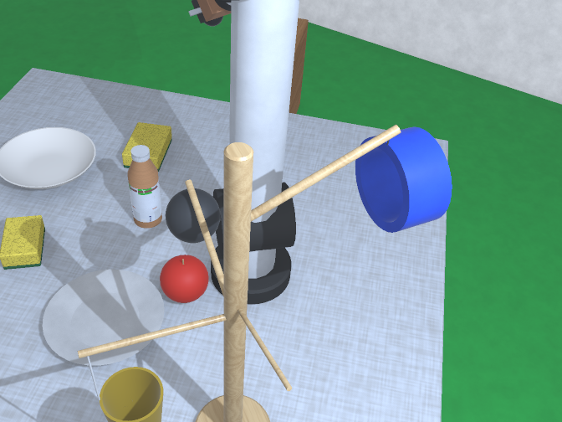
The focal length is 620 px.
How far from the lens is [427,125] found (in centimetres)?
263.6

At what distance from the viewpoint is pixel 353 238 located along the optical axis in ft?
3.705

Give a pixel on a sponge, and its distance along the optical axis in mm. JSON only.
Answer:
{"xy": [152, 140], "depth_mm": 1243}

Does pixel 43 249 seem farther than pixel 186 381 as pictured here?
Yes

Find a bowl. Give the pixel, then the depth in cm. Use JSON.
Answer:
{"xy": [45, 157], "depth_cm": 123.1}

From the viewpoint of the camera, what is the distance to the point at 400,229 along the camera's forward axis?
599mm

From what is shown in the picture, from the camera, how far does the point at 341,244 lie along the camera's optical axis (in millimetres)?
1117

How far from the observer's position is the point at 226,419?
80.1 cm

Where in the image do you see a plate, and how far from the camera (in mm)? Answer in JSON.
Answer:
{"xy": [102, 315], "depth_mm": 966}

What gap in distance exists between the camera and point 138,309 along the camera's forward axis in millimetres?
978

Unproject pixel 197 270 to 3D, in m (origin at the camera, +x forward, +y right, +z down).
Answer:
(0.965, -0.130, 0.093)

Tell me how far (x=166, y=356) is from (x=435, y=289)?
0.459 meters

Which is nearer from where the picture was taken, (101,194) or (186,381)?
(186,381)

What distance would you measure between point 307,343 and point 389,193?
0.382m

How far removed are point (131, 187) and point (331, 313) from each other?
0.398 meters

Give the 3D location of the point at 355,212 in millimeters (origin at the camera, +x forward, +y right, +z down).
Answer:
(1180, 141, 2)

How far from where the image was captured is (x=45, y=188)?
1140 millimetres

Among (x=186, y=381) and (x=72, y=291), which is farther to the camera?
(x=72, y=291)

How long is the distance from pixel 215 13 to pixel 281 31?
1.304 feet

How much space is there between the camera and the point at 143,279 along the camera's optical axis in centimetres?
100.8
